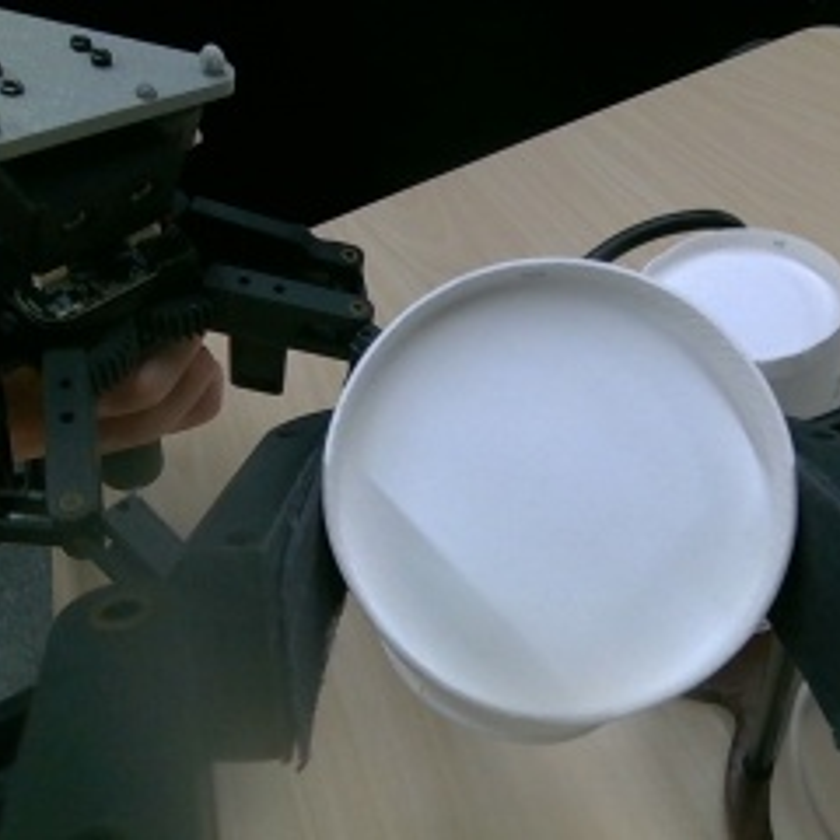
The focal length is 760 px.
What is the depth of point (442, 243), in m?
0.467
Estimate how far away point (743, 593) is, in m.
0.081
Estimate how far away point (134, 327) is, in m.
0.207
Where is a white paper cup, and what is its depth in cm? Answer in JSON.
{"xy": [558, 453], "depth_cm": 8.5}
